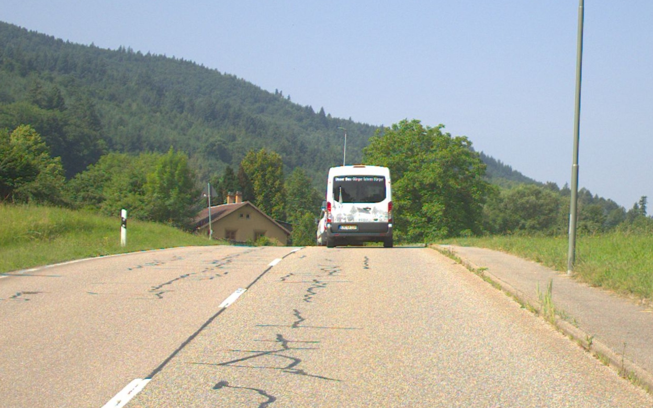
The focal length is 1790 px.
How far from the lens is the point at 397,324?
1930 cm

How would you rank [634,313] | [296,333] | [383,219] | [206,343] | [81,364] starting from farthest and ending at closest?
[383,219] > [634,313] > [296,333] > [206,343] > [81,364]

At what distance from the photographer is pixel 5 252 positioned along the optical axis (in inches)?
1322

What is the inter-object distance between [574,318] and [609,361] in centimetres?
392

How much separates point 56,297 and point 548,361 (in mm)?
9085

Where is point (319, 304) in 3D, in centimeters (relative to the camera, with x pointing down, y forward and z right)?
(126, 2258, -9)

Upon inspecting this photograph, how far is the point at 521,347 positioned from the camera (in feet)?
55.6

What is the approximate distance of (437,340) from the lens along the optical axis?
17.6 metres

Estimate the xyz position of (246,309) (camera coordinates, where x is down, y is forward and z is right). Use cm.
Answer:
(125, 2139, -96)

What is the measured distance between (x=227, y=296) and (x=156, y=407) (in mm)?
11411

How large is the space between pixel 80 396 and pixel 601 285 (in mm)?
14873

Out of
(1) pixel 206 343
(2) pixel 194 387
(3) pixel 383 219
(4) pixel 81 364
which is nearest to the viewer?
(2) pixel 194 387

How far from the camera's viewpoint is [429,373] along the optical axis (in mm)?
14477

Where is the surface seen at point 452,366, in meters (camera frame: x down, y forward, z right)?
(1.36, 14.98, 1.05)

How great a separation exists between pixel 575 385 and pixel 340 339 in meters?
4.23

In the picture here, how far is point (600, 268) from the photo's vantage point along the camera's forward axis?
28081 millimetres

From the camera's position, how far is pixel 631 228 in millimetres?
33797

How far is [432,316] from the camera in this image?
815 inches

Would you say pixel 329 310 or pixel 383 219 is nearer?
pixel 329 310

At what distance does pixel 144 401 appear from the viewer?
12.4 m

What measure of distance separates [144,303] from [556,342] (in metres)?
6.47

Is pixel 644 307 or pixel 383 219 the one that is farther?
pixel 383 219

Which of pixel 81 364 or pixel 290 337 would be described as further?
pixel 290 337
